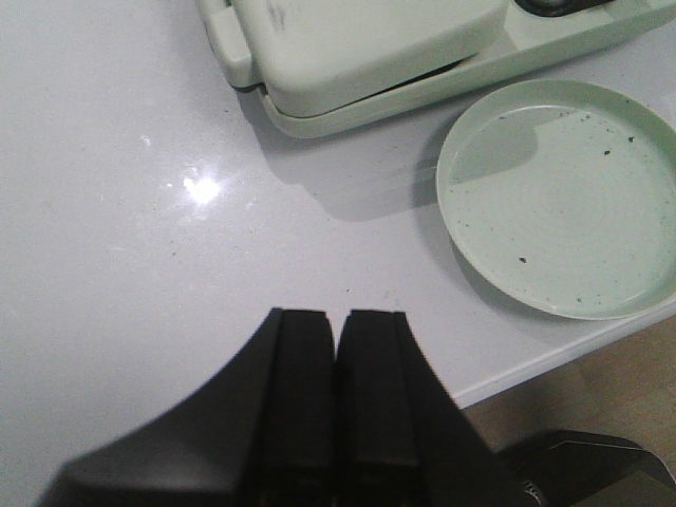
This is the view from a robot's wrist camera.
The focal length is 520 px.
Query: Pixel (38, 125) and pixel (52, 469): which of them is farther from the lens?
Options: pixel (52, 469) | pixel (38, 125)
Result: pixel (38, 125)
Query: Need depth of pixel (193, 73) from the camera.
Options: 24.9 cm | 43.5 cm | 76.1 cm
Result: 43.5 cm
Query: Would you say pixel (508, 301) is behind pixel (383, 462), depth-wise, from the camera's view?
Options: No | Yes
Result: Yes
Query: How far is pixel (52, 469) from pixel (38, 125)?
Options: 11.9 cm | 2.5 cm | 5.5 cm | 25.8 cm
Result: 25.8 cm
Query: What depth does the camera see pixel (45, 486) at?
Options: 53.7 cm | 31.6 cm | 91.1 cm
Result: 31.6 cm
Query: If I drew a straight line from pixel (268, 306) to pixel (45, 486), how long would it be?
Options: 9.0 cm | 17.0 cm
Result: 17.0 cm
